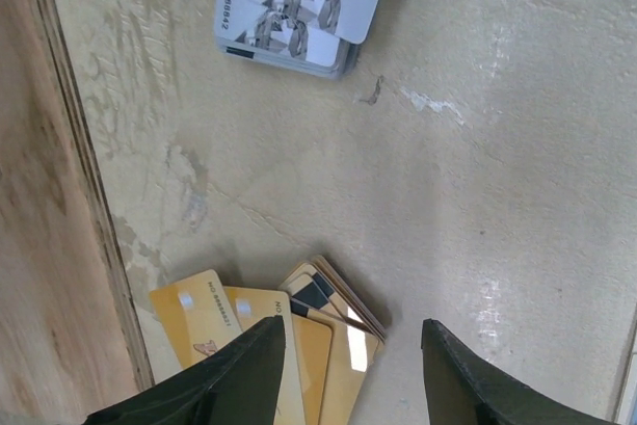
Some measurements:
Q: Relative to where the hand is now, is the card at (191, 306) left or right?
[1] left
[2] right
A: 1
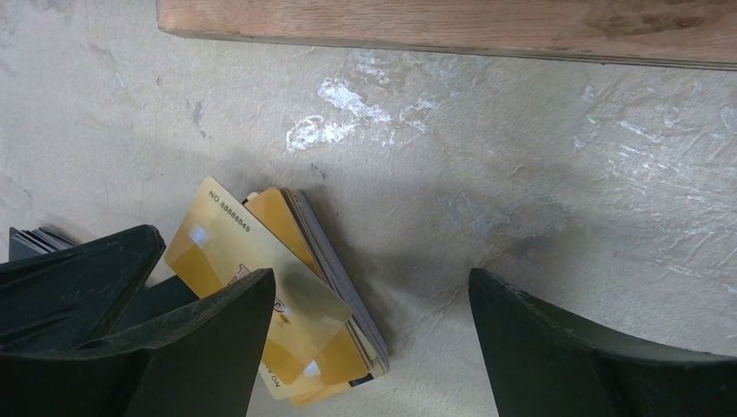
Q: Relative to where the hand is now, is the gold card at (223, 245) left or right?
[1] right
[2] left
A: 2
